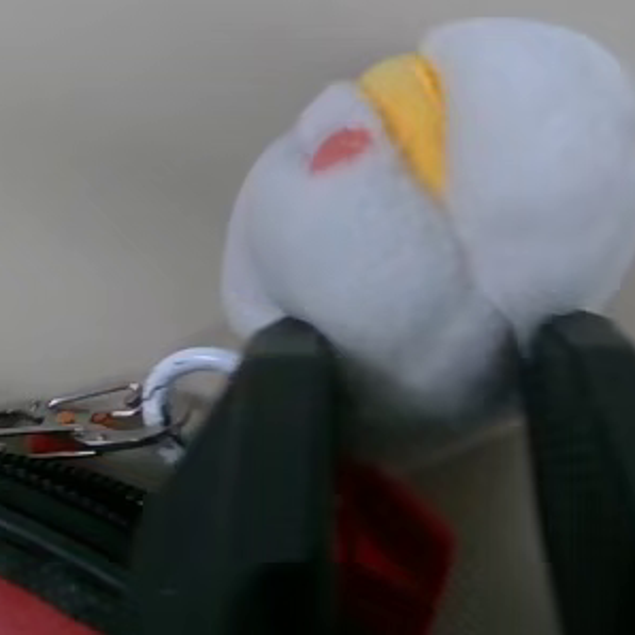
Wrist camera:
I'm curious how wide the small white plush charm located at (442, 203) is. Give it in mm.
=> I'd estimate 45 mm.
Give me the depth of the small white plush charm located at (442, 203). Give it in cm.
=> 8.9 cm from the camera.
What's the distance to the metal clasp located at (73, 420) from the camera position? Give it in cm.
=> About 11.6 cm from the camera.
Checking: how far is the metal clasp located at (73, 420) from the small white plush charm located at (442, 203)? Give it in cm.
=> ~6.2 cm
